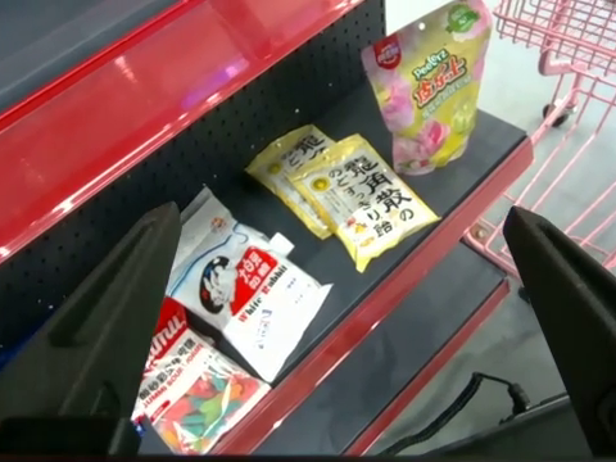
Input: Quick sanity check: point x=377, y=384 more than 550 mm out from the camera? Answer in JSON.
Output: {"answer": true}
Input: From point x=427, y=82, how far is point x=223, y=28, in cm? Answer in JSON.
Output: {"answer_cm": 41.0}
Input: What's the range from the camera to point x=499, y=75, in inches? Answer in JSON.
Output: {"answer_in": 52.2}
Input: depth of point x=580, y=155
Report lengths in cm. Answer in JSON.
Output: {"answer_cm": 112.9}
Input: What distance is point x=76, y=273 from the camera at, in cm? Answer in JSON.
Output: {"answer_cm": 57.8}
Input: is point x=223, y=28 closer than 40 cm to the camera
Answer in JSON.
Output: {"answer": true}
